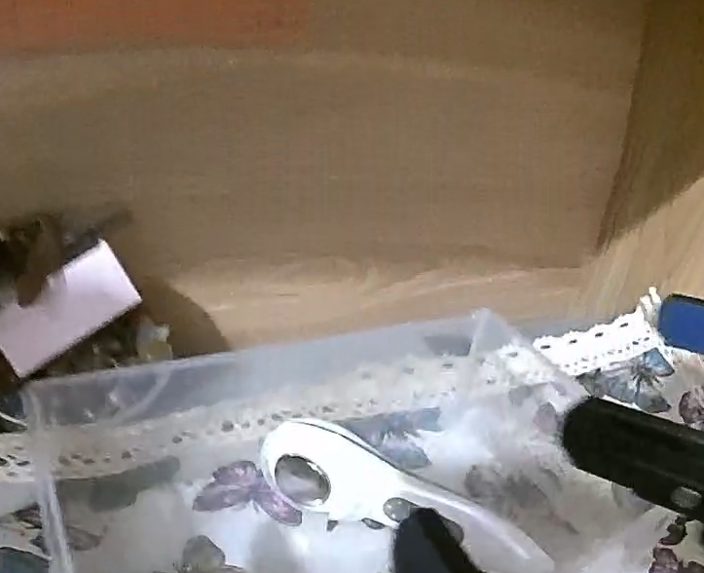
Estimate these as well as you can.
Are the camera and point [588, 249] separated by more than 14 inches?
yep

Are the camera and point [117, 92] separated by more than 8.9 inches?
yep

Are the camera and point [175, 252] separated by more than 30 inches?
nope

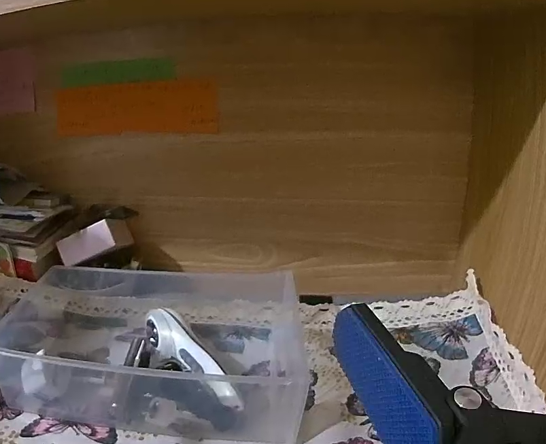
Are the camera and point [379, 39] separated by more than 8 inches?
yep

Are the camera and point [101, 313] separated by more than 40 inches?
nope

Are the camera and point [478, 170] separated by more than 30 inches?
nope

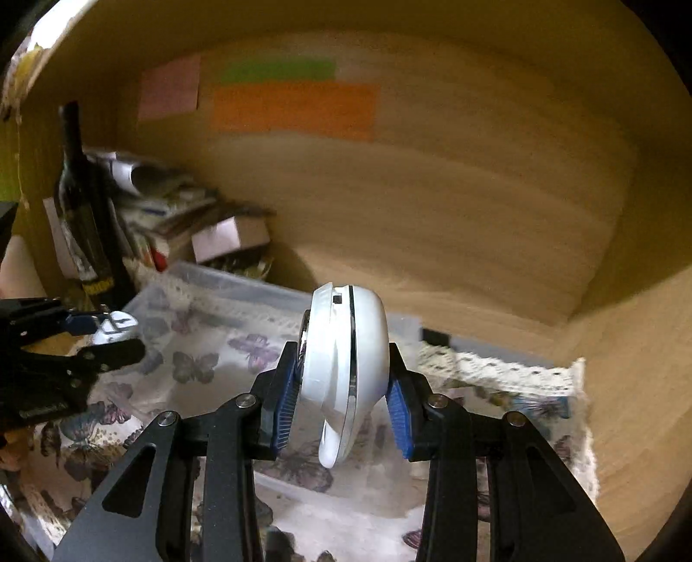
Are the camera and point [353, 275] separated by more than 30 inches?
nope

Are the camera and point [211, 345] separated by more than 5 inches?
yep

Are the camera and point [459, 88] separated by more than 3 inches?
yep

